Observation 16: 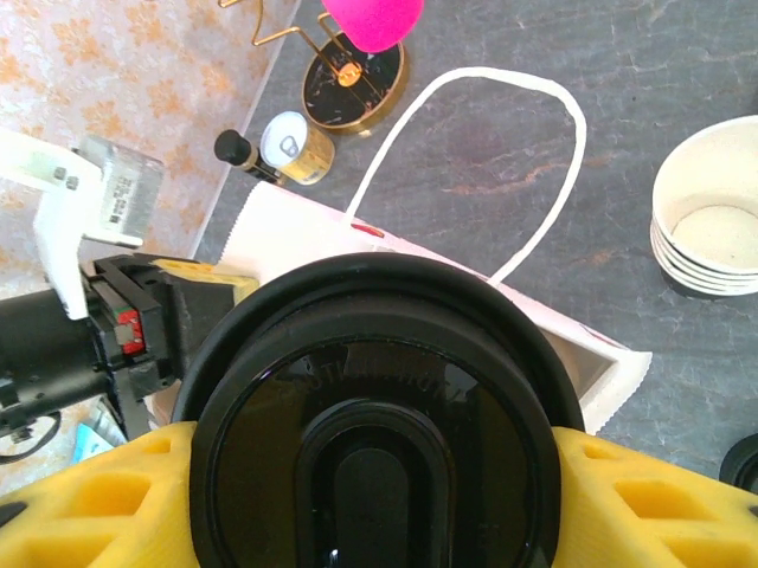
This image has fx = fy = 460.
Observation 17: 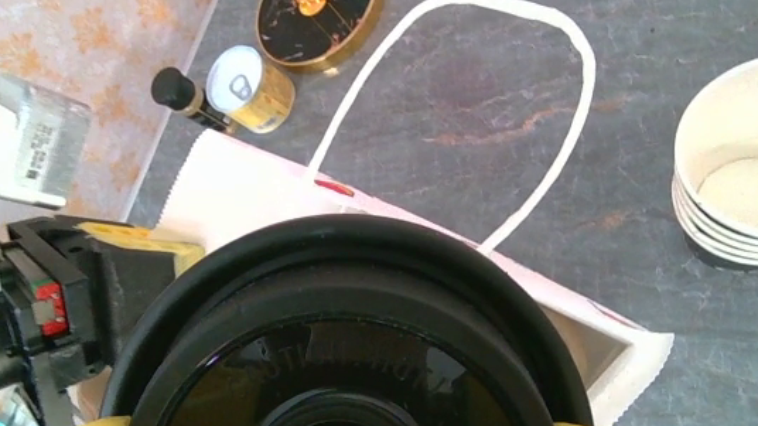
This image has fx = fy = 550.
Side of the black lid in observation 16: left.
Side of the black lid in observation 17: left.
